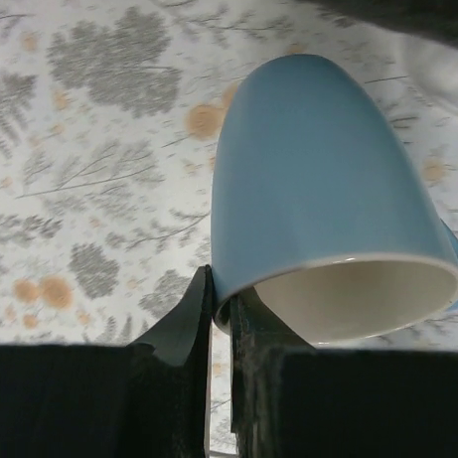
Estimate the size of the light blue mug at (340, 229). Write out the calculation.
Actual span ≈ 11.2 cm
Opposite edges: (328, 60), (348, 340)
Span in pixels = √((348 - 328)² + (340 - 60)²) = 281 px
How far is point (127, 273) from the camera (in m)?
0.395
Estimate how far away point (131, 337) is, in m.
0.415
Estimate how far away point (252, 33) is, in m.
0.307
